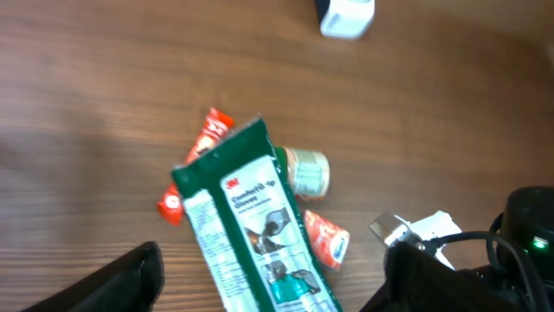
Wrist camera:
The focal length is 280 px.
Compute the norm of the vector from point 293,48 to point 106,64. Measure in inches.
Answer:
~10.8in
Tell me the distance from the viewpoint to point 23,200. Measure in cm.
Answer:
About 28.8cm.
